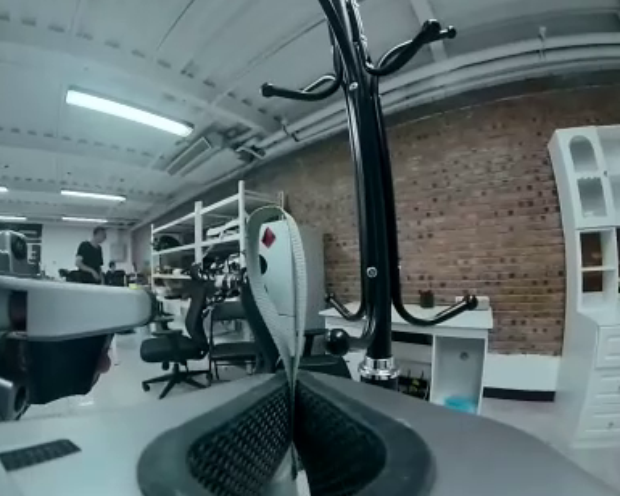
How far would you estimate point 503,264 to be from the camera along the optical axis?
5.315 ft

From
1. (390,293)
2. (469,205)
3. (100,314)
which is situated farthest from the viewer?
(469,205)

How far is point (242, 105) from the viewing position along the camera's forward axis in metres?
2.358

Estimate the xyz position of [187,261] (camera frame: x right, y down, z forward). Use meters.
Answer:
(-2.324, 0.259, 4.289)

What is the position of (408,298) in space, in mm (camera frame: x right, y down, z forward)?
(874, 446, 2072)

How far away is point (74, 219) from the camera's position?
14.369 ft

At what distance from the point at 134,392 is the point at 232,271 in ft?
5.031

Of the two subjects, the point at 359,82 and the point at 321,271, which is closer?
the point at 359,82

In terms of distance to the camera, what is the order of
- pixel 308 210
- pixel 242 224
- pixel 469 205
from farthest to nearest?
pixel 308 210 → pixel 242 224 → pixel 469 205

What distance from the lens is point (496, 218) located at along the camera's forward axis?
5.423ft

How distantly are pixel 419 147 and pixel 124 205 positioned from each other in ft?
19.626

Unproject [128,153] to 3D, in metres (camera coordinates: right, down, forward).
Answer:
(-2.755, -1.463, 3.018)

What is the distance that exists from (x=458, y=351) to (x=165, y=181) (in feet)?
17.045

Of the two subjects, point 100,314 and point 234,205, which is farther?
point 234,205

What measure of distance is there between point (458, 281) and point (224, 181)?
3.507 metres

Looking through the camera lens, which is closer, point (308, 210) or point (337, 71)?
point (337, 71)

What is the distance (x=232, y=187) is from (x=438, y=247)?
3000 millimetres

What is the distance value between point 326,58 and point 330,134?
0.814 meters

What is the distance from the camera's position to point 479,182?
1731mm

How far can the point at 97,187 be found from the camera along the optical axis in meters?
3.998

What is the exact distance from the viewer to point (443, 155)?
189.4 cm

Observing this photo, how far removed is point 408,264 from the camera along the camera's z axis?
2.082m

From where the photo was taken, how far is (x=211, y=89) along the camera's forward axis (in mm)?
2065
